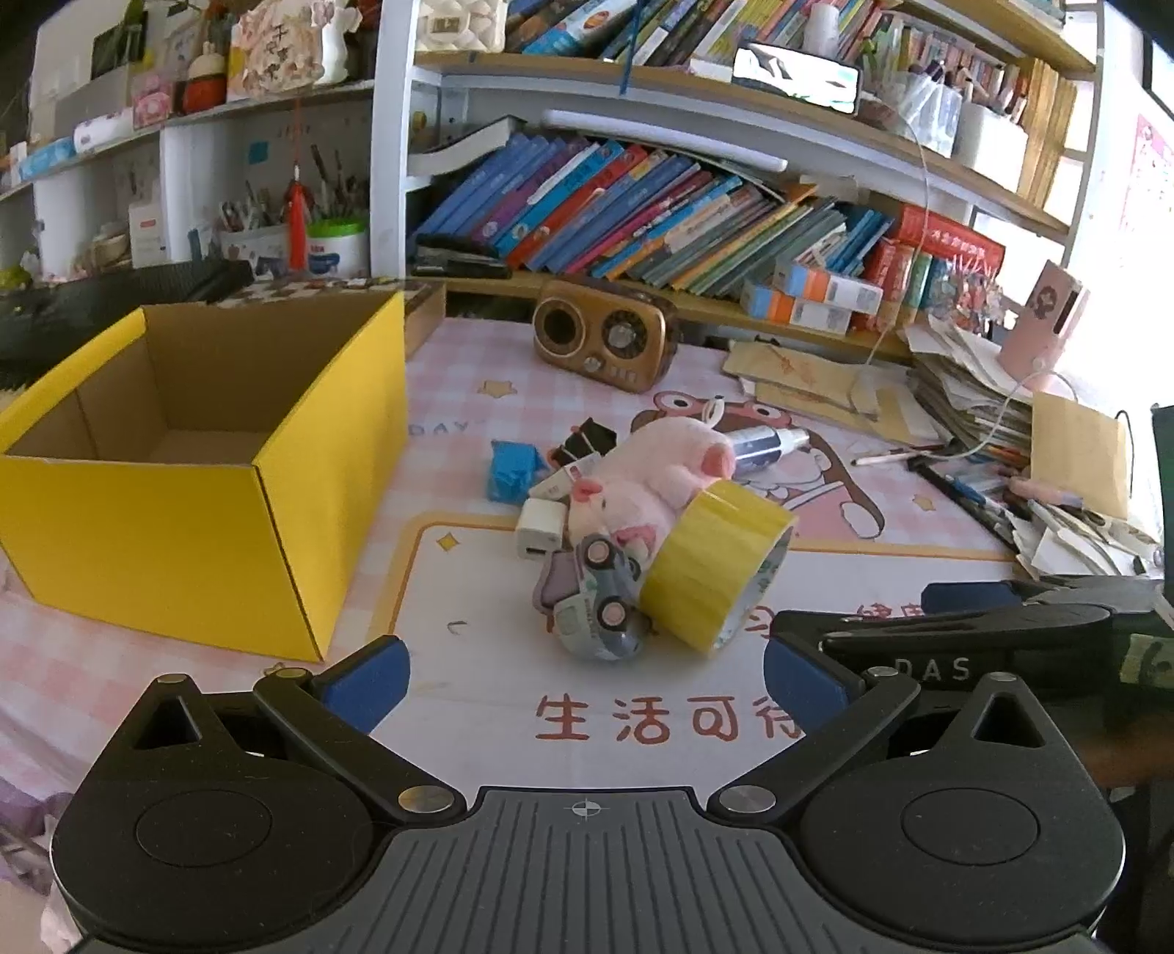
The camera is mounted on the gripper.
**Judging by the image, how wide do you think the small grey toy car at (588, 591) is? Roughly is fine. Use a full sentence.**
The width across the small grey toy car at (588, 591) works out to 2 inches.

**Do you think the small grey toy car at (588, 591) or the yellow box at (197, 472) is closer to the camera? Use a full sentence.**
Of the small grey toy car at (588, 591) and the yellow box at (197, 472), the one in front from the camera's view is the yellow box.

